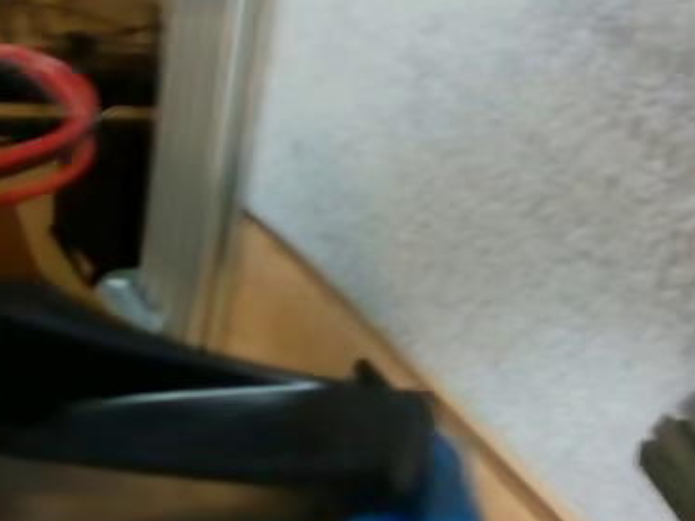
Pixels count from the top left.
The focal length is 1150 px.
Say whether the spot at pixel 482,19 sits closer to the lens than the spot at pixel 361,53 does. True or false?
true
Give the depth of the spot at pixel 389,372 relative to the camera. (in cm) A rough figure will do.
48 cm
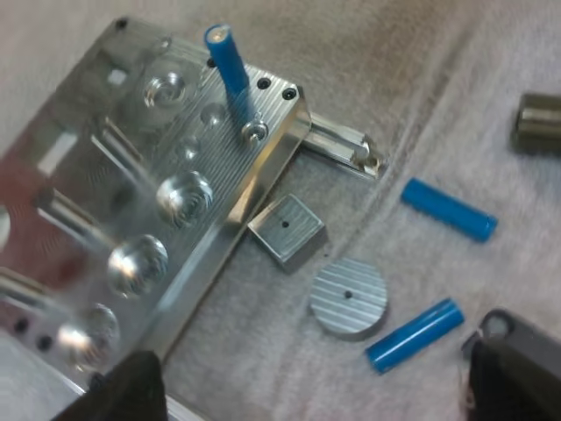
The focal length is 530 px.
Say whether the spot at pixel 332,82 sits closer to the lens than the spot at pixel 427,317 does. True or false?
false
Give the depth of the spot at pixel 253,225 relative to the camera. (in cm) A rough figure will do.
37 cm
